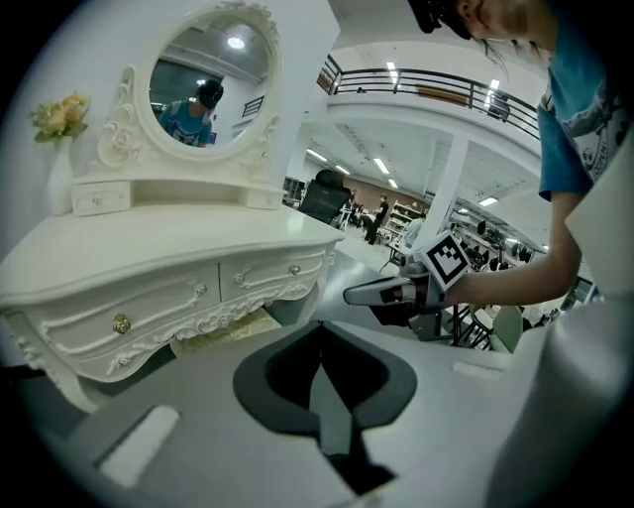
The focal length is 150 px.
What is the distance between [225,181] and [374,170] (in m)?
5.394

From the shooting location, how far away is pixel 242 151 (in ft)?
1.566

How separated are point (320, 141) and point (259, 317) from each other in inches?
194.68

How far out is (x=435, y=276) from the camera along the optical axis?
164mm

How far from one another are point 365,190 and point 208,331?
5954mm

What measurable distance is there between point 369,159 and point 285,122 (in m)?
4.550

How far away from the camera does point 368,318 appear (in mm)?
1413

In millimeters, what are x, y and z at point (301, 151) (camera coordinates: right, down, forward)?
(-509, -2757, 3640)

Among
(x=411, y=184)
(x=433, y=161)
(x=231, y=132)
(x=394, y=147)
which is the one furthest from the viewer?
(x=411, y=184)

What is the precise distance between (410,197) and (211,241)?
20.392ft

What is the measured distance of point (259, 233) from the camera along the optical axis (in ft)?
1.130

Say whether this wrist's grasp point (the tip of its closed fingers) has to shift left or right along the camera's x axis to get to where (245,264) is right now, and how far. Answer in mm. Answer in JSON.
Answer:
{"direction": "left", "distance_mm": 171}

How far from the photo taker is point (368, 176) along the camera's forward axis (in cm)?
513.7

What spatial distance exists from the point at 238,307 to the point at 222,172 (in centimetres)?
47.8

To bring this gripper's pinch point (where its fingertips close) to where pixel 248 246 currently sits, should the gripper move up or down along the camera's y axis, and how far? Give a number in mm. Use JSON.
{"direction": "up", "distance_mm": 63}

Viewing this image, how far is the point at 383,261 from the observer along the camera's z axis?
366.8 centimetres

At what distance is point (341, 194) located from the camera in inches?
51.68

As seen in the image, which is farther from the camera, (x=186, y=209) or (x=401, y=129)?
(x=401, y=129)

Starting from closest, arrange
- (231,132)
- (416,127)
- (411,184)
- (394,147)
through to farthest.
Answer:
(231,132), (416,127), (394,147), (411,184)

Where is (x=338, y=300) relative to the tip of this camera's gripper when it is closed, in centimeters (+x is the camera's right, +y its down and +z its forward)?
(19.2, 48.5, 147.9)

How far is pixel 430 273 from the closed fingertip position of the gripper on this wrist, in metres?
0.152

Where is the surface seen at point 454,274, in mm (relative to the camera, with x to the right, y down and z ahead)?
(179, 31, 159)

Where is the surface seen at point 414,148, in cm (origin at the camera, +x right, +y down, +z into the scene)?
(209.3, -228.7, 258.7)

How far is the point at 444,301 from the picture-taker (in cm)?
16.7

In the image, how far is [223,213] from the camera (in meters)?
0.388

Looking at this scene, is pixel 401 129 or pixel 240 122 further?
pixel 401 129

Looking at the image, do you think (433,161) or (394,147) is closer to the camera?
(433,161)
